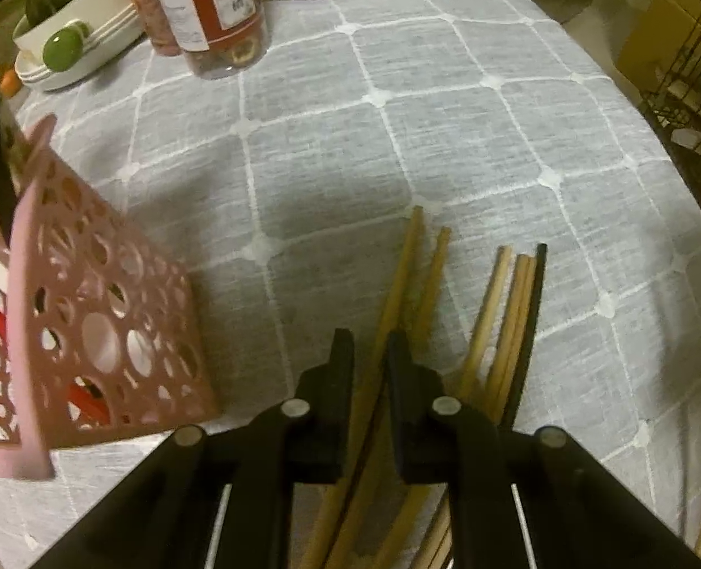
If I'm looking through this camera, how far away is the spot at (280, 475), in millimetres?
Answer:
62 millimetres
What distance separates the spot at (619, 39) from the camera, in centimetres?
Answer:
65.0 centimetres
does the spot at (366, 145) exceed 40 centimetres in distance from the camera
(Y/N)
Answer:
N
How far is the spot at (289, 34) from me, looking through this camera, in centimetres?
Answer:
18.4 centimetres
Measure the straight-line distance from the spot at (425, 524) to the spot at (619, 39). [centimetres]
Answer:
132.0 centimetres
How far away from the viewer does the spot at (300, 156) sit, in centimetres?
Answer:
15.7 centimetres
